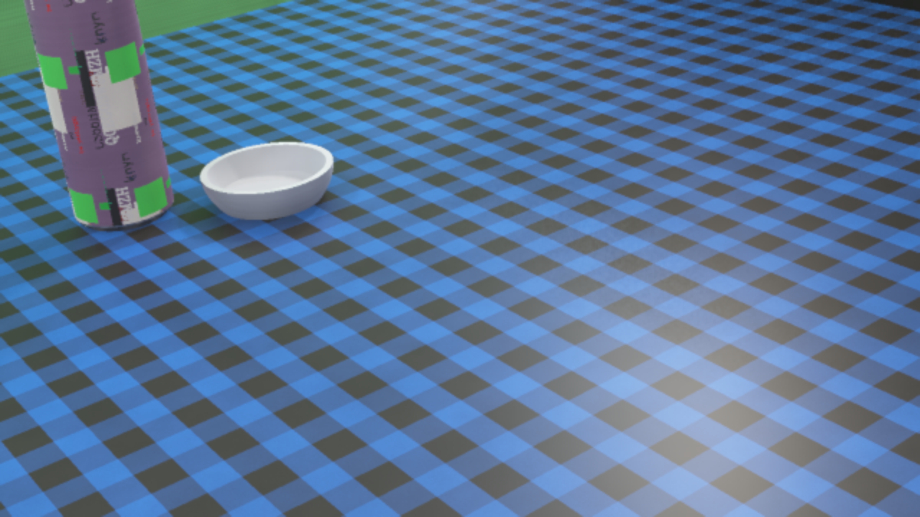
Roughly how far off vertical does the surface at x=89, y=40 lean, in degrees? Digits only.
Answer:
0
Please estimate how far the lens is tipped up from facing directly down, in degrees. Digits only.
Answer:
64
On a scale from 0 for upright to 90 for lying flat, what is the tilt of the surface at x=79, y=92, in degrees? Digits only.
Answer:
0
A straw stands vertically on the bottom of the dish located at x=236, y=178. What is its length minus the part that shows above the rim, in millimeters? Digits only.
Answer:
14
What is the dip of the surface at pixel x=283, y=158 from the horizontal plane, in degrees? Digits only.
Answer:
70
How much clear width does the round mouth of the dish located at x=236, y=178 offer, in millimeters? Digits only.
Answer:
65
